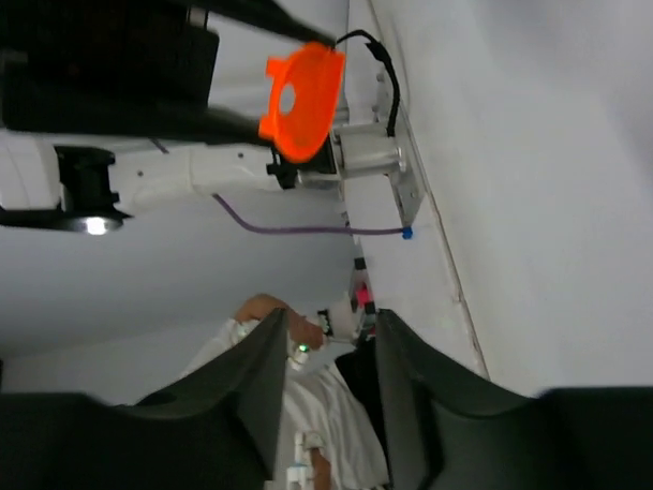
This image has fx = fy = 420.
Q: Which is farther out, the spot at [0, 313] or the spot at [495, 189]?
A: The spot at [0, 313].
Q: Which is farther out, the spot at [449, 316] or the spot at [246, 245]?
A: The spot at [246, 245].
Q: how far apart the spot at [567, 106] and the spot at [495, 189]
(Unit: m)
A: Approximately 0.099 m.
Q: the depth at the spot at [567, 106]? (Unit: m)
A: Approximately 0.224 m.
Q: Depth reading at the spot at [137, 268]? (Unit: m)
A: Approximately 1.727 m.
